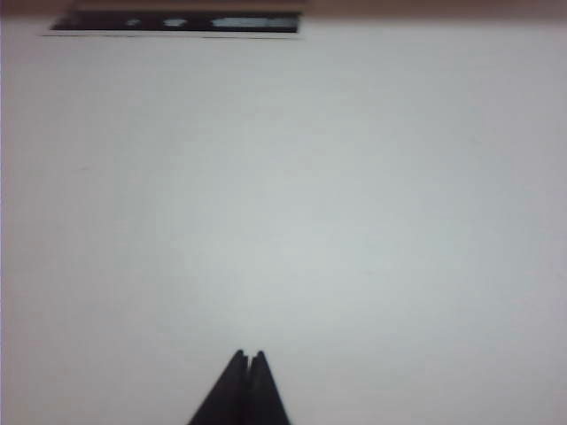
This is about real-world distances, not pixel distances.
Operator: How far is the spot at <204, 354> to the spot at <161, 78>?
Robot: 369 millimeters
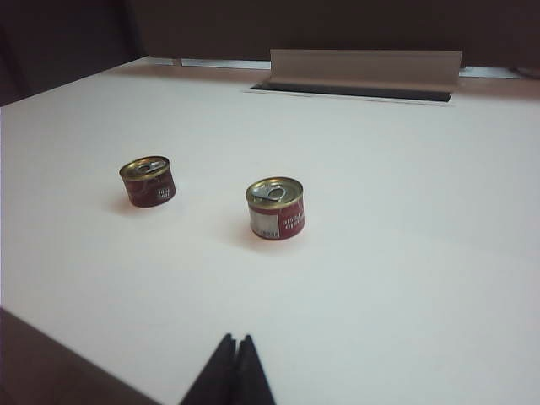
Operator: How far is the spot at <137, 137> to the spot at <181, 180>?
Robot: 199 millimeters
